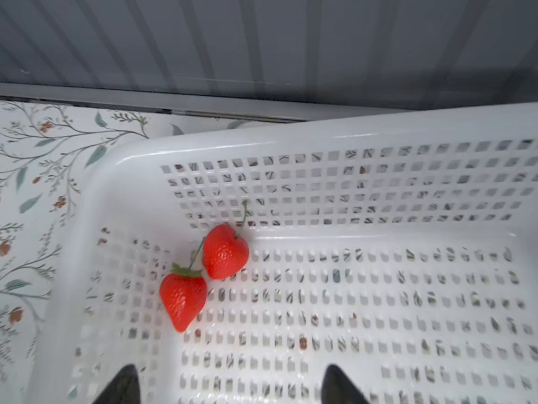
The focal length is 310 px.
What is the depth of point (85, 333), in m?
0.190
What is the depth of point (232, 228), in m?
0.264
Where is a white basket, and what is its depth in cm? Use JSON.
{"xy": [471, 263], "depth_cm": 23.5}
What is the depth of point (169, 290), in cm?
24.2
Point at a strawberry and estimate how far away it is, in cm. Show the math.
Location: (184, 286)
Endpoints: (161, 283), (201, 309)
Apparent span = √((201 − 161)² + (309 − 283)²) = 48 px
Physical span ≈ 3.7 cm
Distance from the camera = focal length × physical span ÷ apparent span = 310 × 3.7 ÷ 48 = 23.9 cm
